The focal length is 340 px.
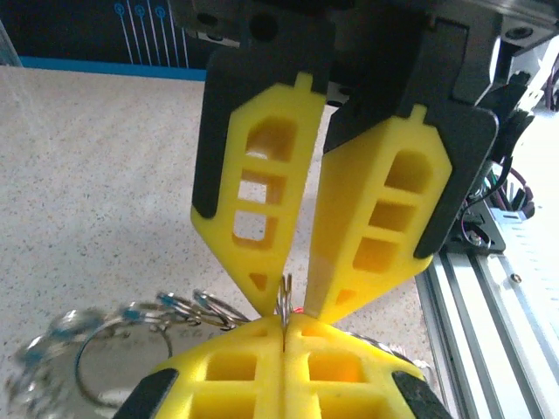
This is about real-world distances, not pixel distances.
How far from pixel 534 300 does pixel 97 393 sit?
37.5 centimetres

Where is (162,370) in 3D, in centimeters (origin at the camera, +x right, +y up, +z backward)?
(-2.2, -3.0, -6.4)

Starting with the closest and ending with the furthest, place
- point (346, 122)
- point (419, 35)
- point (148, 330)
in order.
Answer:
point (419, 35) < point (346, 122) < point (148, 330)

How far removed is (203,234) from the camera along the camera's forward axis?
0.084 meters

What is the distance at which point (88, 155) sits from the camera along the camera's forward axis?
0.437 m

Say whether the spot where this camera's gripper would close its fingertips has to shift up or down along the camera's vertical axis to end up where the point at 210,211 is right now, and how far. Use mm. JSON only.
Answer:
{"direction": "up", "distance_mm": 34}

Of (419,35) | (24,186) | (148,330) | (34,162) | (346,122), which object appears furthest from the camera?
(34,162)

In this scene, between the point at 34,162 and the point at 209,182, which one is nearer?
the point at 209,182

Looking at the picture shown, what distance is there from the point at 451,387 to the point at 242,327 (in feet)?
0.810

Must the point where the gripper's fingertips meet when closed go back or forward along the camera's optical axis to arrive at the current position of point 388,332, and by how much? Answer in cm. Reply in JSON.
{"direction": "forward", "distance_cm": 19.1}

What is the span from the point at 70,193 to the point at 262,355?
1.304ft

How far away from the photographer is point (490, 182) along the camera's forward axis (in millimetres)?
428

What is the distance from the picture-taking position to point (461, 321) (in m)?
0.294

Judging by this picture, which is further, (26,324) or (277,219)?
(26,324)

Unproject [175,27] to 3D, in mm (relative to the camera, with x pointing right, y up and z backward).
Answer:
(-188, 328, -609)

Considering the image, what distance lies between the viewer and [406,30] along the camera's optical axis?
0.254 feet

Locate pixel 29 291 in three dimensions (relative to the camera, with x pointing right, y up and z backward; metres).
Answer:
(-0.220, -0.072, -0.296)

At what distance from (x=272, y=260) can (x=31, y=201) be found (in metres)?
0.397

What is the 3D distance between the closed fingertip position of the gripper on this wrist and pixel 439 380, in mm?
227

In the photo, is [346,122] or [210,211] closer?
[210,211]

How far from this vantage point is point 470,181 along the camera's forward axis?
0.084m

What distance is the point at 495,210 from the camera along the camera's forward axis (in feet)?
1.302

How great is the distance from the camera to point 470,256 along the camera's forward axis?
0.346 meters

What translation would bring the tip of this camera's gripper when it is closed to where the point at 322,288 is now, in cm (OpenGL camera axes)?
(1.1, 1.2, -0.4)

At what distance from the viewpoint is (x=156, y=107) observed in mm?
529

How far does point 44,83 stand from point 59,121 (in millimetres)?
146

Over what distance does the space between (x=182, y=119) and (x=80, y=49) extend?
1.071 feet
